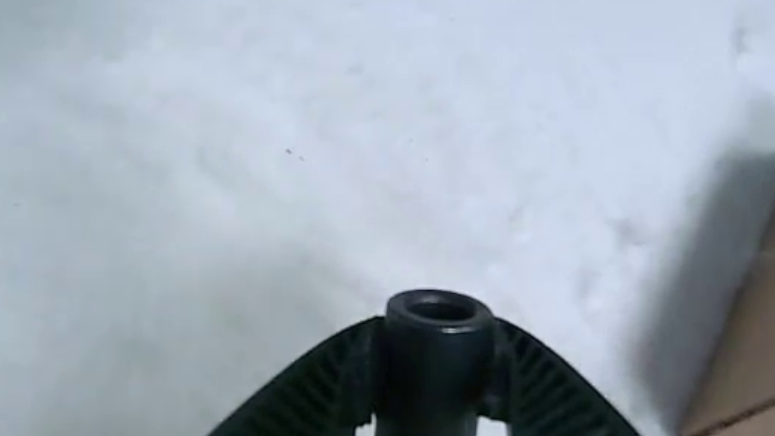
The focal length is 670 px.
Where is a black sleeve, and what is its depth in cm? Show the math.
Position in the image: (430, 399)
Endpoints: (377, 396), (481, 406)
Size in the image = sqrt((481 - 377)^2 + (406 - 396)^2) = 104 px
True size: about 1.9 cm
Depth = focal length * true size / size in the image = 670 * 1.9 / 104 = 12.2 cm
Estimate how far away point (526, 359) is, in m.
0.12
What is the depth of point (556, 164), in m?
0.25
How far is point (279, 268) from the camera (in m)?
0.20
